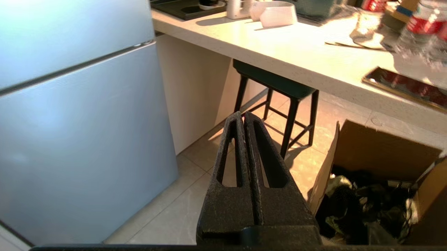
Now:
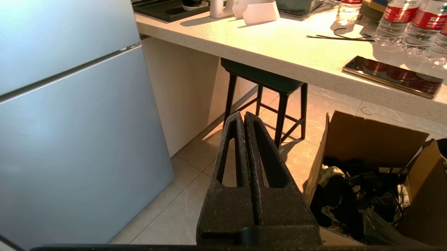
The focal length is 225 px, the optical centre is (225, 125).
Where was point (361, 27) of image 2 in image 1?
[381, 37]
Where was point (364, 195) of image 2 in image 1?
[370, 208]
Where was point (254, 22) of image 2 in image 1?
[271, 25]
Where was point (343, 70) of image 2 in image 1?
[361, 80]
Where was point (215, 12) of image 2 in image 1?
[232, 12]
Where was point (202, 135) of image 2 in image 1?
[208, 135]
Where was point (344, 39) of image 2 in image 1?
[363, 48]
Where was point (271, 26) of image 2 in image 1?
[288, 30]
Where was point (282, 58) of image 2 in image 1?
[299, 65]
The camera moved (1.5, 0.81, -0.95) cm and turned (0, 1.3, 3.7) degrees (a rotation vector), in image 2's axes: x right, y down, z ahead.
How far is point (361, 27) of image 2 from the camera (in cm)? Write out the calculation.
Match in image 1: (381, 37)
Lens distortion: small
With the camera's turn undone = (381, 37) rotated by (0, -1.3, -3.7) degrees = (368, 29)
Parallax in x = 368 - 361 = 7 px, too small to triangulate
Depth by eye ~ 68.4 cm
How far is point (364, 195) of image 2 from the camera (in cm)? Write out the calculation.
Match in image 1: (370, 208)
Lens distortion: small
With the camera's turn undone = (370, 208) rotated by (0, -1.3, -3.7) degrees = (368, 198)
Parallax in x = 368 - 364 = 4 px, too small to triangulate
Depth by eye ~ 102.4 cm
